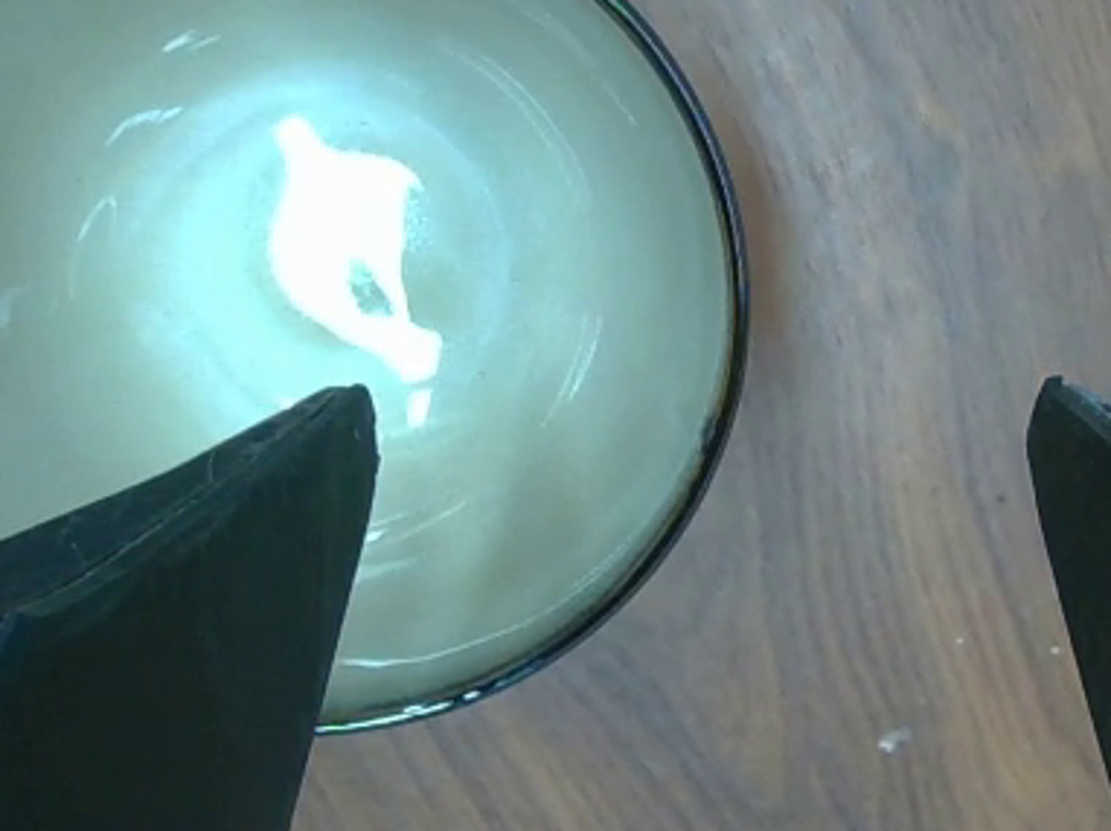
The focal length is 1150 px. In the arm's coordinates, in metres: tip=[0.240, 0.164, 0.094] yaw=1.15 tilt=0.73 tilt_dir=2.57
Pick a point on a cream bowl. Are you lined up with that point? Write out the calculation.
Cream bowl: pixel (237, 129)
Where the gripper would land, going straight down: (648, 292)
Offset right in the image ≈ -0.073 m
Offset up in the image ≈ 0.034 m
Image right, in the arm's axes = (cos(yaw), sin(yaw)) = (cos(1.15), sin(1.15)) = (0.408, 0.913)
Image up, in the arm's axes = (-sin(yaw), cos(yaw)) = (-0.913, 0.408)
Move = offset right × image right + offset up × image up = -0.073 × (0.408, 0.913) + 0.034 × (-0.913, 0.408) = (-0.061, -0.053) m
Goal = tip + move = (0.240, 0.164) + (-0.061, -0.053) = (0.179, 0.111) m
Distance to move = √((-0.061)² + (-0.053)²) = 0.081 m
Lined up (within 0.02 m)? 0.081 ≥ 0.02, so no
